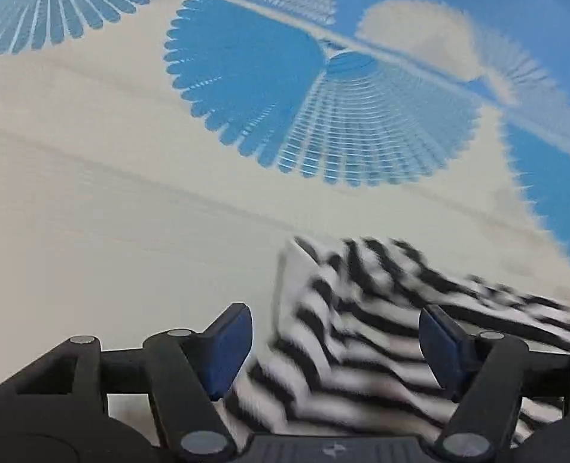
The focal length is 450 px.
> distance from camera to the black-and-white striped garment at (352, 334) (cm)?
Around 22.7 centimeters.
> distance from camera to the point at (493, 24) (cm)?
Around 44.5 centimeters.
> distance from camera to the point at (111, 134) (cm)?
Around 26.4 centimeters.
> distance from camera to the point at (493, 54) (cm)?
Around 41.4 centimeters.
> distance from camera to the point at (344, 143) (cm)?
Around 30.6 centimeters.
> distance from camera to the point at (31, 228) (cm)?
Around 22.6 centimeters.
